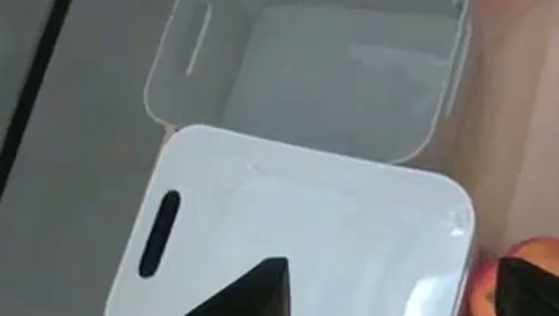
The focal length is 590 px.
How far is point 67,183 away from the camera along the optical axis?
5.652 ft

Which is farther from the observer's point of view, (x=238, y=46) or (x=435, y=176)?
(x=238, y=46)

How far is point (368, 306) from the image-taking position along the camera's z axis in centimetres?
36.1

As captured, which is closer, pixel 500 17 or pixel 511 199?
pixel 511 199

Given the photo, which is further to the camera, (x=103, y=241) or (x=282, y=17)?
(x=103, y=241)

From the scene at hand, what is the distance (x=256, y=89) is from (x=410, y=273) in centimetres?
18.4

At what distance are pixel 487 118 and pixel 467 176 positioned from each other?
4.0cm

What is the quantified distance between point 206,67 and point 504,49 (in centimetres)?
20.7

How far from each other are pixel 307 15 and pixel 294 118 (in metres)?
0.08

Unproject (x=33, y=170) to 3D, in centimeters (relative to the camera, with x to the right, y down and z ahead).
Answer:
(-71.8, 3.9, 179.8)

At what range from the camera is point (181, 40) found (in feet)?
1.34

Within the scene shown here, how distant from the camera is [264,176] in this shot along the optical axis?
0.41 m

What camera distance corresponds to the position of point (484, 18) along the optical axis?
38.8 cm

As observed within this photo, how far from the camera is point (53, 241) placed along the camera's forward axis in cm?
168.4

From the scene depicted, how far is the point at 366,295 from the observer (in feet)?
1.19

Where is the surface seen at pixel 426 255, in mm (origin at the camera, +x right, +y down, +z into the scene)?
(91, 60, 352)

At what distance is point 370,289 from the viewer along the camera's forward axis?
363 millimetres
